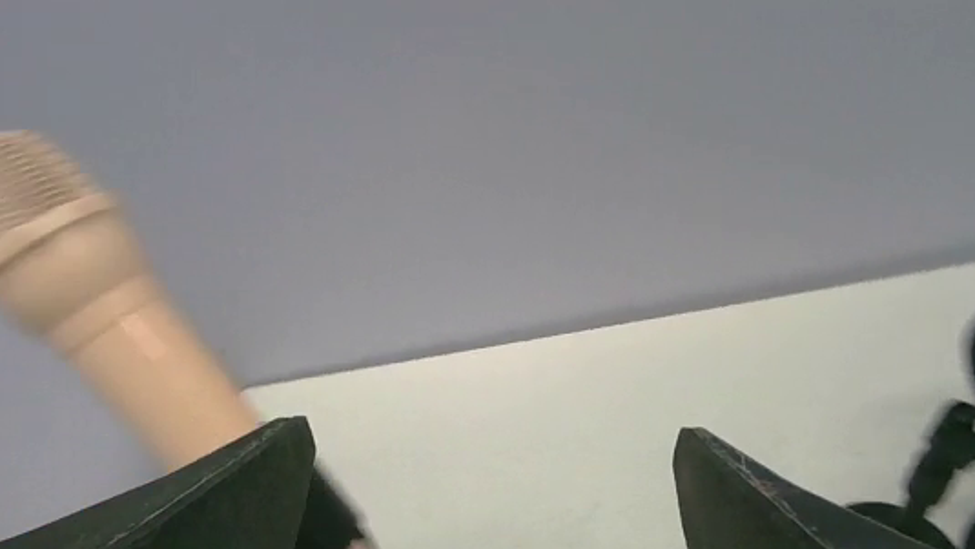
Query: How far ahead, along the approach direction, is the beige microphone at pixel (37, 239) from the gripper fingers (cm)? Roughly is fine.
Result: The fingertips would draw even with the beige microphone at pixel (37, 239) after a forward move of 7 centimeters.
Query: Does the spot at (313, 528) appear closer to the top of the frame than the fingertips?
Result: No.
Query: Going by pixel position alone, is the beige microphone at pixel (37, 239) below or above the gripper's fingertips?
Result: The beige microphone at pixel (37, 239) appears above the gripper's fingertips in the picture.
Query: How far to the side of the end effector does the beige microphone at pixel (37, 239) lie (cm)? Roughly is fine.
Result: Lining my fingers up with the beige microphone at pixel (37, 239) takes a sideways move of 13 centimeters left.
